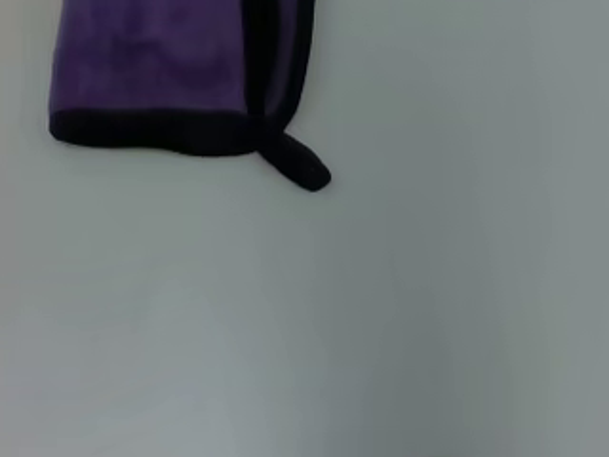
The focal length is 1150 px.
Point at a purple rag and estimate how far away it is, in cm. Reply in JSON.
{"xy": [181, 52], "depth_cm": 52.4}
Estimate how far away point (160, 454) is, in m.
0.482
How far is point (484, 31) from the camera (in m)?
0.550
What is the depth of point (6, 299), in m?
0.499
